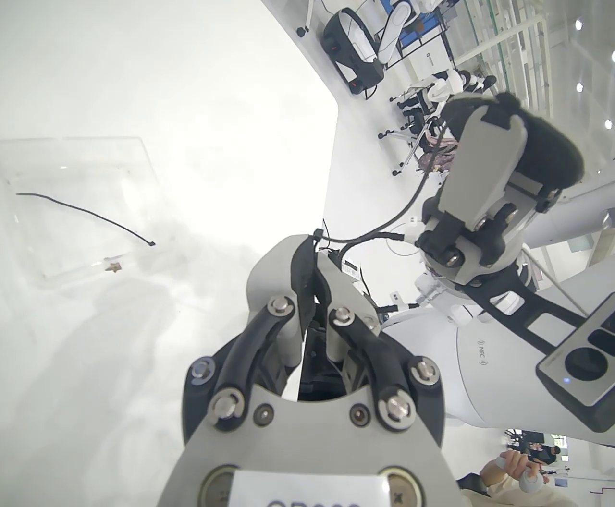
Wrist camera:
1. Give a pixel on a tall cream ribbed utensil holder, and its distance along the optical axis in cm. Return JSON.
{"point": null, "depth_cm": null}
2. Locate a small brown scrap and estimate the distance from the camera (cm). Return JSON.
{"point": [113, 264], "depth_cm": 18.5}
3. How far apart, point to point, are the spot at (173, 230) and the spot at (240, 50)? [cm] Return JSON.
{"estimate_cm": 33.2}
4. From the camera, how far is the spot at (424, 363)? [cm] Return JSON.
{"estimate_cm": 7.2}
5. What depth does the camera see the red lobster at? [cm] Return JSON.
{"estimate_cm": null}
